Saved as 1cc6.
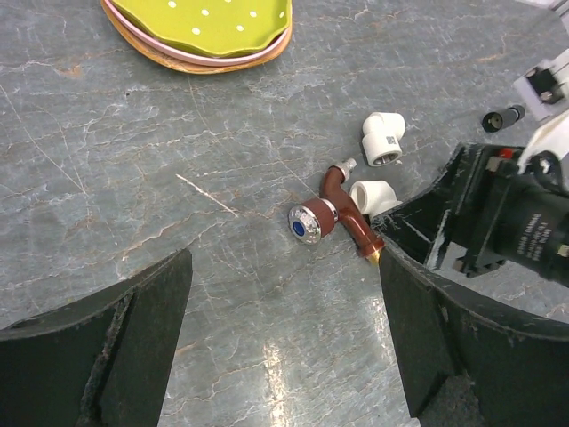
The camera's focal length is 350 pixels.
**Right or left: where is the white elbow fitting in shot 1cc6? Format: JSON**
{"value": "right"}

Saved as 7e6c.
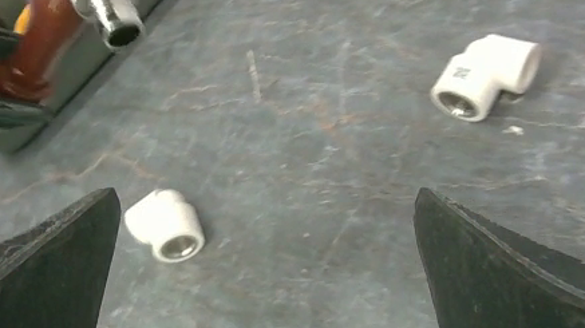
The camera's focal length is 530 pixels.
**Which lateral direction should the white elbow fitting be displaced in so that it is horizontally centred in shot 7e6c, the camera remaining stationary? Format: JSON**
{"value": "left"}

